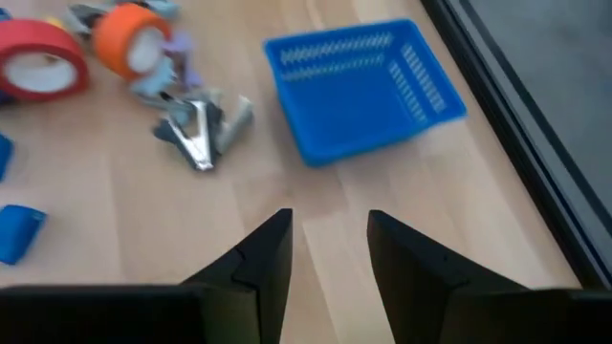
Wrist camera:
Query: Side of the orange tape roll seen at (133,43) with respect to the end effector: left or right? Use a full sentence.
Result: From the hand's current position, the orange tape roll seen at (133,43) is to the left.
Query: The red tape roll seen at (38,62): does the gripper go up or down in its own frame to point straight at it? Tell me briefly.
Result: It's up in the gripper's frame.
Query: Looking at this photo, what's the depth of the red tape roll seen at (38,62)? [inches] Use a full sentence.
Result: In camera coordinates, the red tape roll seen at (38,62) has a depth of 9.2 in.
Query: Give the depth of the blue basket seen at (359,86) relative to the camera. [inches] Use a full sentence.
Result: The blue basket seen at (359,86) lies at roughly 12.9 in from the camera.
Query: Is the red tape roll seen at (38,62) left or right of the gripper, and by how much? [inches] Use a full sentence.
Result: Taken left-right from the claw, the red tape roll seen at (38,62) is located 8.4 in to the left.
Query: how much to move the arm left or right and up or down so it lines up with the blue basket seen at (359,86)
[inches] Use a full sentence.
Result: The gripper is lined up with the blue basket seen at (359,86) once it moves 1.8 in to the right and 0.9 in up.
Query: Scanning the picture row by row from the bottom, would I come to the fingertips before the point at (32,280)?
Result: No.
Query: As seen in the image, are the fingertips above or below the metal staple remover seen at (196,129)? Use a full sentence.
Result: In the image, the fingertips are below the metal staple remover seen at (196,129).
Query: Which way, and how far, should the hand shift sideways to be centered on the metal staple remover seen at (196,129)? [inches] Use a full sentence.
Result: The sideways correction needed to align the end effector with the metal staple remover seen at (196,129) is 4.3 in to the left.
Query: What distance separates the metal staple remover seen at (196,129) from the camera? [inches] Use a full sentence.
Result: From where the picture was taken, the metal staple remover seen at (196,129) is about 11.0 in away.
